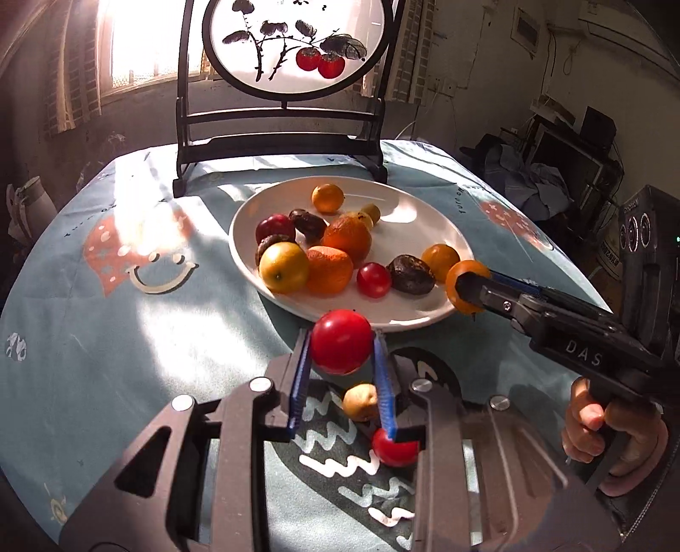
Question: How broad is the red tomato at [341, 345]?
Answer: Probably around 2.7cm.

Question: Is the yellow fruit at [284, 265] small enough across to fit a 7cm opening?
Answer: yes

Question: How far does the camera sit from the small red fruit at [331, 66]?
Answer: The small red fruit at [331, 66] sits about 32.9cm away.

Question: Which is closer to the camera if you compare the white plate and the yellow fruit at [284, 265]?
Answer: The yellow fruit is nearer the lens.

